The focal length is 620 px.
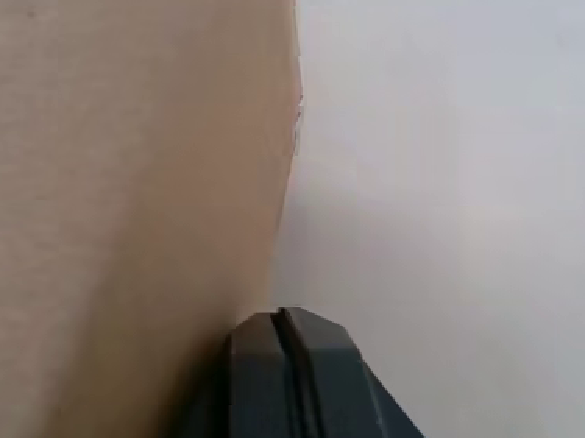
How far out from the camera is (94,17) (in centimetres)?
8.3

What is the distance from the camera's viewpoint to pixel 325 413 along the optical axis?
6.3 centimetres

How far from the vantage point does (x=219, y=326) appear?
0.081m

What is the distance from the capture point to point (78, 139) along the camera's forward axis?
6.9 cm

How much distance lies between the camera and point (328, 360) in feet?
0.227

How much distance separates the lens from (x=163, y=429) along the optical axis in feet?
0.215

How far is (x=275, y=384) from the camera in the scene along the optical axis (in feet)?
0.217

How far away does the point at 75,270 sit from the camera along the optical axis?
0.195ft

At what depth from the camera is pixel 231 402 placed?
6.3 centimetres

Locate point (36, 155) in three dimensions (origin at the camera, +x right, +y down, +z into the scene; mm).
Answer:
(-28, -7, 67)
